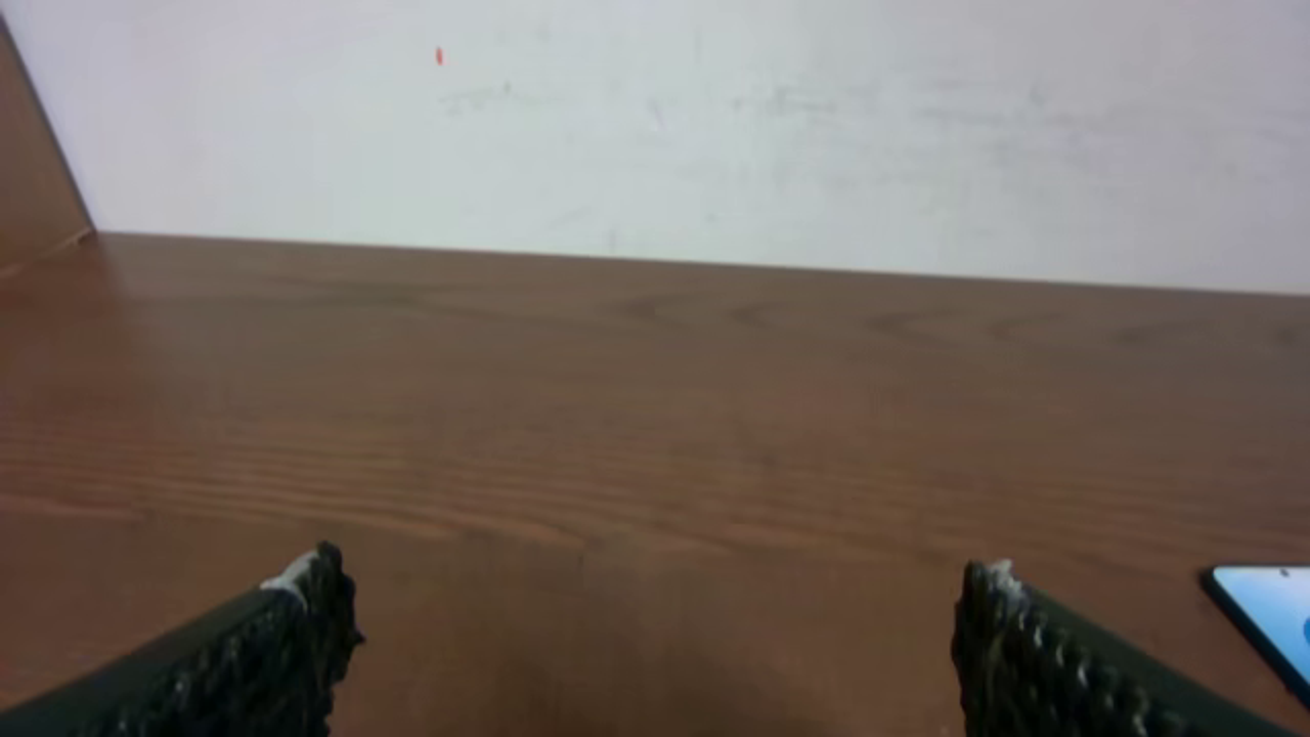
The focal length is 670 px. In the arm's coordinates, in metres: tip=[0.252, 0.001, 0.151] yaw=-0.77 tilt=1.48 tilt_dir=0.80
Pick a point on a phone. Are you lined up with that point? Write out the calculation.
Phone: at (1257, 592)
Spot straight below the gripper: below the picture
Error right in the picture ~ 0.275 m
Error up in the picture ~ 0.140 m
Picture right, in the arm's axes = (cos(yaw), sin(yaw)) = (cos(-0.77), sin(-0.77)) = (0.718, -0.696)
Picture up, in the arm's axes = (-sin(yaw), cos(yaw)) = (0.696, 0.718)
Move = error right * picture right + error up * picture up = 0.275 * (0.718, -0.696) + 0.140 * (0.696, 0.718) = (0.295, -0.091) m
Goal = tip + move = (0.252, 0.001) + (0.295, -0.091) = (0.547, -0.090) m
Distance to move = sqrt(0.295**2 + (-0.091)**2) = 0.309 m
Lined up (within 0.02 m)? 0.309 >= 0.02, so no
